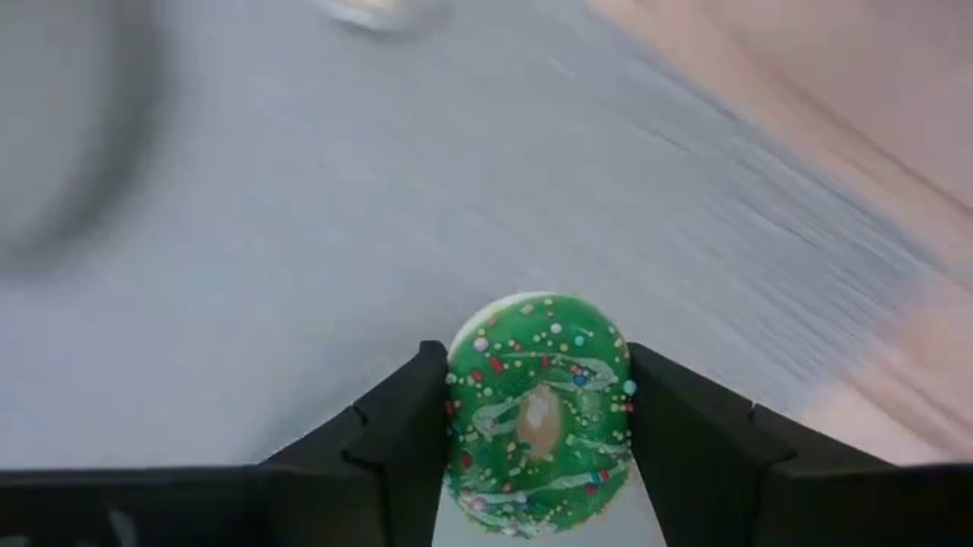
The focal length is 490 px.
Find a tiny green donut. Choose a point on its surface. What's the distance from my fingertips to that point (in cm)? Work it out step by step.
Where the fingertips would meet: pixel (535, 360), depth ≈ 10.9 cm
Tiny green donut: pixel (538, 403), depth ≈ 9.2 cm
Ahead = object depth − fingertip depth = 9.2 − 10.9 = -1.7 cm
Right of the fingertips ≈ -0.1 cm
Down from the fingertips ≈ 0.5 cm
Distance = √(ahead² + right² + down²) = √((-1.7)² + (-0.1)² + 0.5²) = 1.8 cm
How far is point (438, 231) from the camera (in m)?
0.218
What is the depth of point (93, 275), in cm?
25.8
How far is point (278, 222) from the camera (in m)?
0.235
